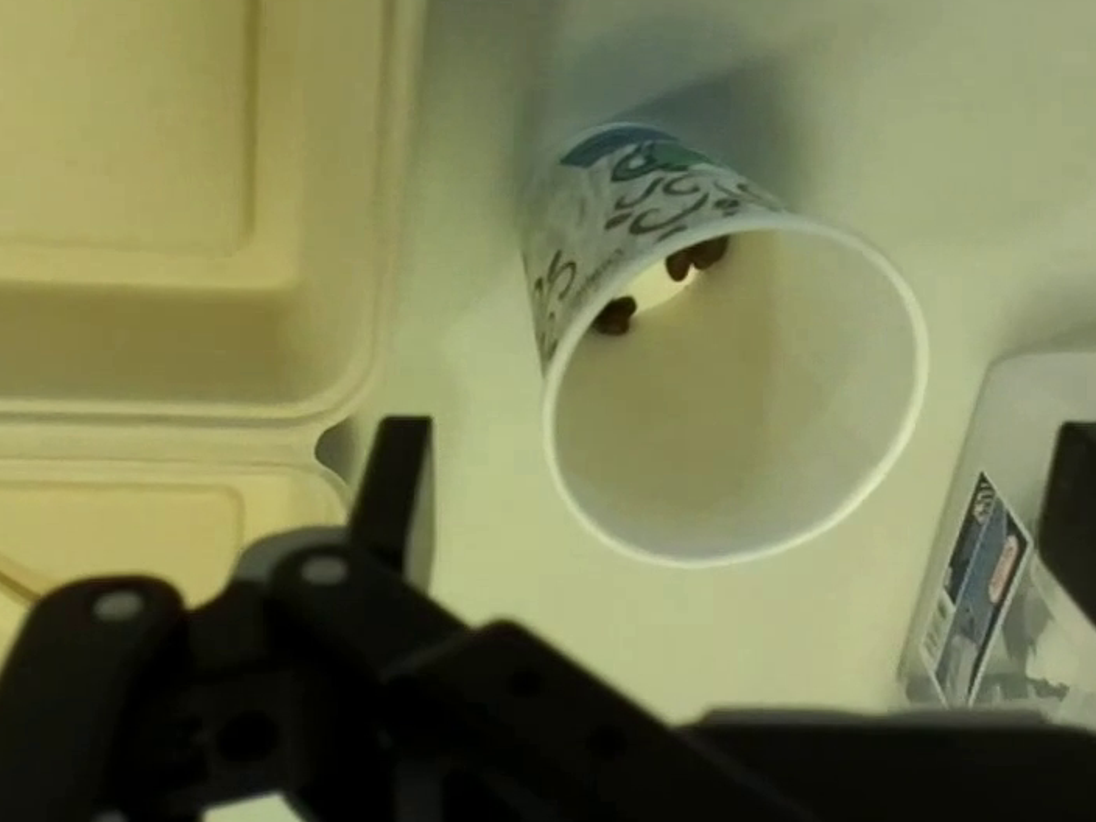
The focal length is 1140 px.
Input: Jaw opening for the cup? Measure in inches. Digits only.
Output: 3.3
